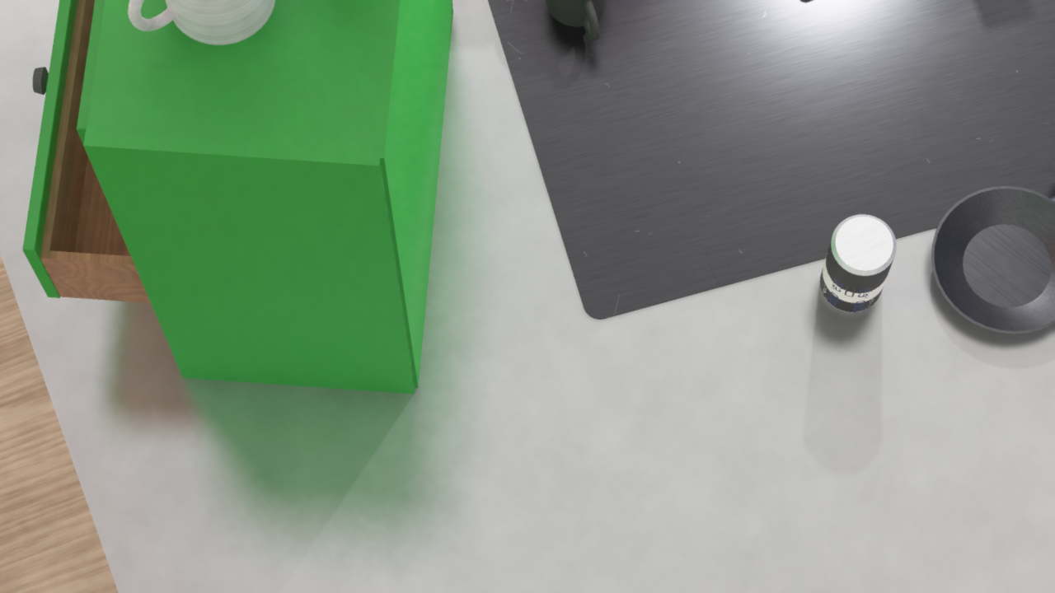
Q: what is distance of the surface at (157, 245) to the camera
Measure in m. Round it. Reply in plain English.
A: 2.3 m or so.
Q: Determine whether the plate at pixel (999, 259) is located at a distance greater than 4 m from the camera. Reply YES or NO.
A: NO
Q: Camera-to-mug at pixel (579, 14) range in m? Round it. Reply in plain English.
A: Approximately 2.8 m.
